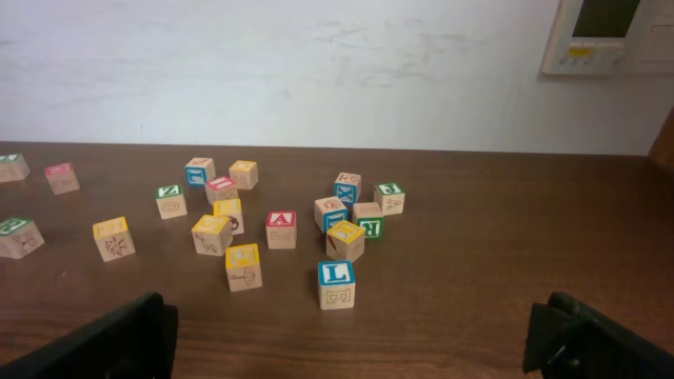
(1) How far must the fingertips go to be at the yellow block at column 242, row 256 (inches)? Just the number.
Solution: 9.6
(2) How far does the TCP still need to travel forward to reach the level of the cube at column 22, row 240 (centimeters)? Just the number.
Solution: 23.1
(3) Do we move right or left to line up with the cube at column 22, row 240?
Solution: left
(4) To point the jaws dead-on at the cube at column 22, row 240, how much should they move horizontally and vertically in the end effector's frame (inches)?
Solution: 13.1 left and 5.1 down
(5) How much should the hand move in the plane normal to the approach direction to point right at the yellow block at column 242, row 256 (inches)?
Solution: 3.4 left and 4.8 down
